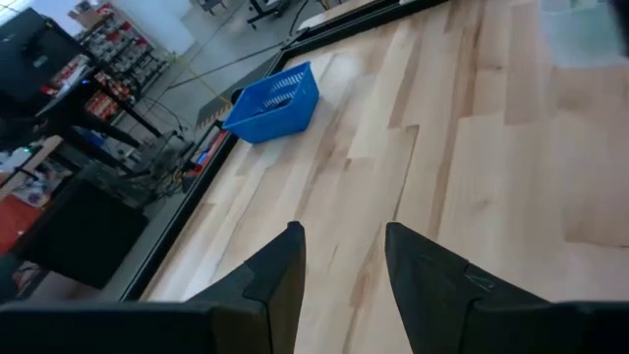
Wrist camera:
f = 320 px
Q1. Depth of the spot at column 126, row 189 from the viewer?
A1. 2.65 m.

Q2. The spot at column 179, row 311 is how far from the spot at column 290, row 46?
A2. 0.75 m.

Q3. Give the depth of the spot at column 290, row 46 relative to the camera.
A3. 0.71 m.

Q4. Depth estimate for the spot at column 40, row 175, please.
A4. 2.80 m.

Q5. Looking at this photo, what's the depth of the spot at column 592, row 139?
A5. 0.26 m.

Q6. Say how far the spot at column 592, row 139 is from the spot at column 126, row 189.
A6. 3.02 m.

Q7. What's the z-distance of the spot at column 179, row 311 from the camera?
A7. 0.03 m.

